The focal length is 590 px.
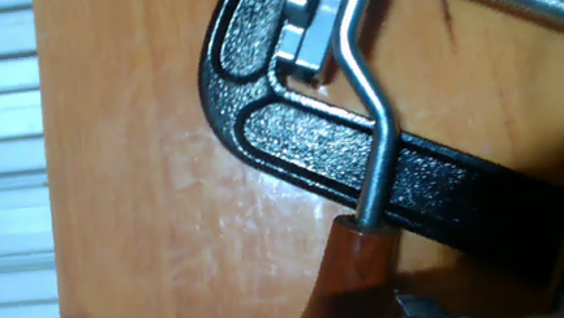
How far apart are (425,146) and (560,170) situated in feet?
0.221

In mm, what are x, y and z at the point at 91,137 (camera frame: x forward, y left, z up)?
(325, 102, 11)

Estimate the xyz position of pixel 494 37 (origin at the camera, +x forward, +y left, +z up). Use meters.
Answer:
(0.284, -0.103, 0.059)

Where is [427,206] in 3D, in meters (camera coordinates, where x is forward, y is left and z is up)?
(0.276, -0.069, -0.023)

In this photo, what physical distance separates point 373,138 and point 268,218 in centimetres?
7.2

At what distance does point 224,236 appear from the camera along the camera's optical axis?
310mm

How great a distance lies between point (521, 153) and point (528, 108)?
0.071 ft

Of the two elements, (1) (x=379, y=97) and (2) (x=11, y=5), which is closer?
(1) (x=379, y=97)

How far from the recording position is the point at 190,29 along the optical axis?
1.029ft

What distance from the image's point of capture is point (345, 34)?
0.258 m

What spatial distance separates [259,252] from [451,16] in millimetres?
153

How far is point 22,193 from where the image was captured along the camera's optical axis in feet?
1.104

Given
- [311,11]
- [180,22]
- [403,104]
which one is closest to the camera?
[311,11]

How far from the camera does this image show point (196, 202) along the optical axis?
0.313 metres

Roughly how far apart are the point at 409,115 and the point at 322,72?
0.051 m

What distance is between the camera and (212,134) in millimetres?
311

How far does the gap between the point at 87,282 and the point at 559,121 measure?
258 millimetres

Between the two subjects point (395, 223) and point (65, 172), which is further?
point (65, 172)

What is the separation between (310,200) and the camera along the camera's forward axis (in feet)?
0.989

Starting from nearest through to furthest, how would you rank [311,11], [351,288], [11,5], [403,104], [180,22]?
1. [351,288]
2. [311,11]
3. [403,104]
4. [180,22]
5. [11,5]

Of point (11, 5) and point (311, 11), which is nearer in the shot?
point (311, 11)

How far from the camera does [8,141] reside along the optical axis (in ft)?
1.109

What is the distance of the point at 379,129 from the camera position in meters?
0.269
